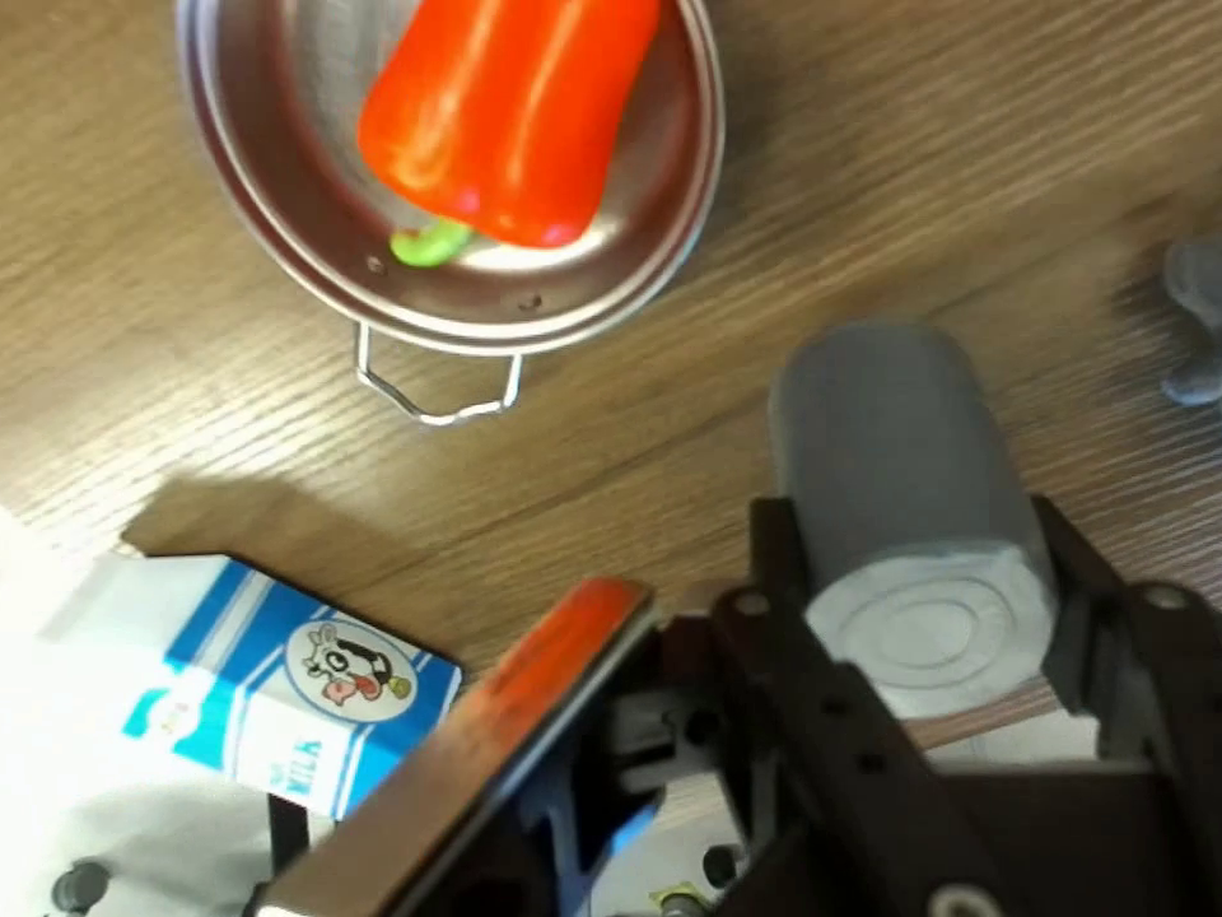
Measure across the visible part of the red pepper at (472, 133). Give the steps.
Real size ≈ 4.7 cm
Edges: (357, 133), (618, 133)
Size in the image = 618 − 357 = 261 px
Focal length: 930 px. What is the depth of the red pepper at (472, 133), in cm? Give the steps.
Depth = focal length × real size ÷ size in the image = 930 × 4.7 ÷ 261 = 16.7 cm
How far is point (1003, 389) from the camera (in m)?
0.238
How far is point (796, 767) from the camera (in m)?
0.091
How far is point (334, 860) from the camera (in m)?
0.082
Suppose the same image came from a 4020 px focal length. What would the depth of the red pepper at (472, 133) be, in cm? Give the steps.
Depth = focal length × real size ÷ size in the image = 4020 × 4.7 ÷ 261 = 72.4 cm
